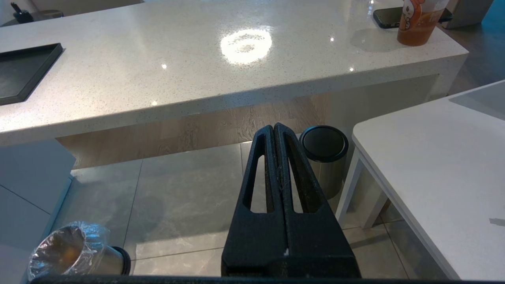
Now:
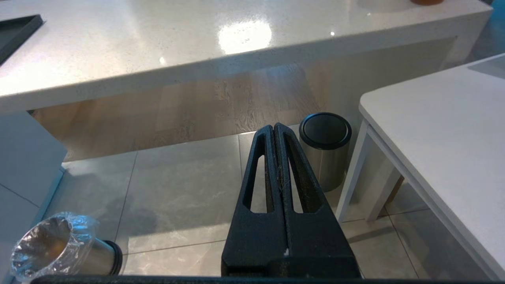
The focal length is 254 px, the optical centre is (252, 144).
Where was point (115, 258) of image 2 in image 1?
[124, 264]
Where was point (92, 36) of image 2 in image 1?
[110, 66]
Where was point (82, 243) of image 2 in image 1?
[95, 251]
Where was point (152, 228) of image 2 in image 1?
[158, 234]
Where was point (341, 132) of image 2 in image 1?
[338, 145]
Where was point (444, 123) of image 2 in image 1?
[426, 154]
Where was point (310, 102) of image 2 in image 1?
[309, 112]
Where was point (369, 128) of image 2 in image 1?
[360, 154]
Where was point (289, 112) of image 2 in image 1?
[289, 121]
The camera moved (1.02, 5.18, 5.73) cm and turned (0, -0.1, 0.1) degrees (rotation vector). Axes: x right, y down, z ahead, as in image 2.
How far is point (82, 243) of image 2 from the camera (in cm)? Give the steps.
In image 1: (95, 251)
Lens distortion: small
With the camera's turn undone = (95, 251) rotated by (0, 0.1, -0.1) degrees = (96, 251)
Parallax in x = 96 - 82 = 14 px
Pixels from centre = 96 - 252 = -156 px
Depth = (focal length * move right - pixels from centre * move ahead) / parallax = (254 * 1.02 - (-156) * 5.73) / 14 = (259.08 - (-893.88)) / 14 = 1152.96 / 14 = 82.4 cm
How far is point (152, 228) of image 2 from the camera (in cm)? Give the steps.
In image 1: (158, 234)
Lens distortion: small
With the camera's turn undone = (158, 234) rotated by (0, 0.1, -0.1) degrees = (159, 234)
Parallax in x = 159 - 152 = 7 px, too small to triangulate
Estimated depth ≈ 112.4 cm
